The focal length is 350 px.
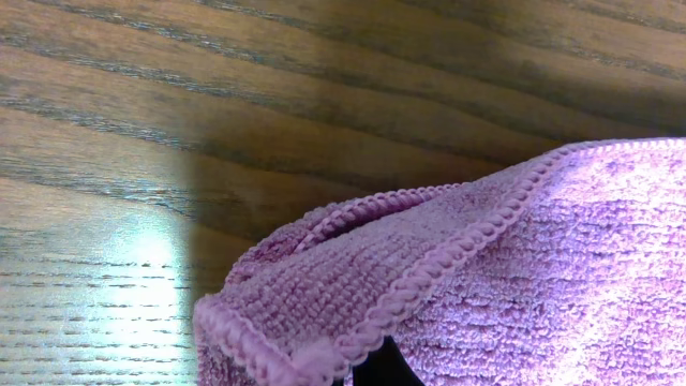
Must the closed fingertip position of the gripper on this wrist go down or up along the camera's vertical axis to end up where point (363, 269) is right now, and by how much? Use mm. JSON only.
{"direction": "up", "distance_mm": 19}

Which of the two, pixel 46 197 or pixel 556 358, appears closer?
pixel 46 197

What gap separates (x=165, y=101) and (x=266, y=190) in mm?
31

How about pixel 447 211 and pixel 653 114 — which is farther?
pixel 653 114

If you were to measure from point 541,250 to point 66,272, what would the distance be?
12.0cm

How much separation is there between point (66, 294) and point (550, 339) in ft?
0.42

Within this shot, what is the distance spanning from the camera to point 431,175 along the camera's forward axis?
0.310ft

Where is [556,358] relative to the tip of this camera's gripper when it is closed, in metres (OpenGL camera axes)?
(0.064, -0.016, -0.008)

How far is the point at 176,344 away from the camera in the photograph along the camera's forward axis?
0.296ft

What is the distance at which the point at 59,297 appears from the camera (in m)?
0.08

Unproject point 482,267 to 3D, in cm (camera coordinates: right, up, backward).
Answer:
(3.6, -2.0, -9.2)

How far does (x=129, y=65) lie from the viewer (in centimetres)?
7.6

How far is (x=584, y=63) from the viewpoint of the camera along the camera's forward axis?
0.10 metres

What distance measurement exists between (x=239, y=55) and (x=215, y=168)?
0.089 feet

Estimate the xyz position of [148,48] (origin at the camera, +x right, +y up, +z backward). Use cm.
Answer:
(-4.4, 3.2, -7.6)

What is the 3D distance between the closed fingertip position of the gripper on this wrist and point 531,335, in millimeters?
55

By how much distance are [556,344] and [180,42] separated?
0.13m

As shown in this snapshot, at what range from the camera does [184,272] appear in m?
0.09

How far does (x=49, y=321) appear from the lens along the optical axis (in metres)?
0.08

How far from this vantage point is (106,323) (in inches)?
3.37

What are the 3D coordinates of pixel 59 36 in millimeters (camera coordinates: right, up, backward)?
(-61, 33, -73)

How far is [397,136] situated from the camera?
0.09 meters

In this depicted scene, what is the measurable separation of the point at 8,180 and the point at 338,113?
2.97 inches

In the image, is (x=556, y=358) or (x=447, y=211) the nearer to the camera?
(x=447, y=211)

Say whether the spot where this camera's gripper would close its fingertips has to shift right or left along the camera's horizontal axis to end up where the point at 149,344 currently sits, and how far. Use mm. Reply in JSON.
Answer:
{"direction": "left", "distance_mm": 50}
